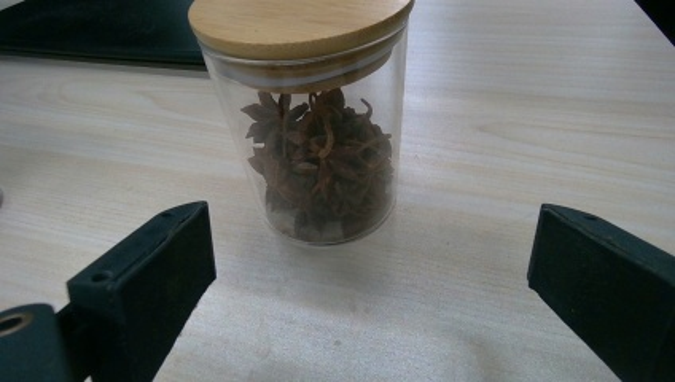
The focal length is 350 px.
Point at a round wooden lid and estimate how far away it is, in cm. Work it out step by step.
Pixel: (257, 29)
Endpoints: (193, 30), (397, 30)
Apparent size = 397 − 193 = 204 px
True size ≈ 5.4 cm
Distance = focal length × true size / apparent size = 350 × 5.4 / 204 = 9.3 cm
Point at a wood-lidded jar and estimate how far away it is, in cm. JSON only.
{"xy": [306, 58], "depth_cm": 8.5}
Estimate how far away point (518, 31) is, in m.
0.269
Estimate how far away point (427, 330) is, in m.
0.119
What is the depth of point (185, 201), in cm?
16.7
